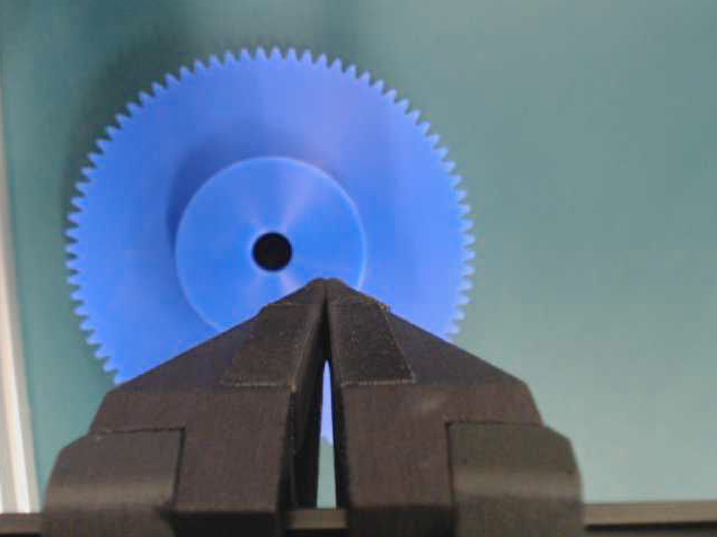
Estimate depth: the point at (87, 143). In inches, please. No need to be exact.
9 inches
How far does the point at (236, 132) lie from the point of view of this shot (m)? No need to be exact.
0.22 metres
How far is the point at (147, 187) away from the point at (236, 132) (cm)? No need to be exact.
3 centimetres
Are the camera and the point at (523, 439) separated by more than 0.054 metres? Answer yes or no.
yes
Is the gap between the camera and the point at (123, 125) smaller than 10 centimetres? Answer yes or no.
no
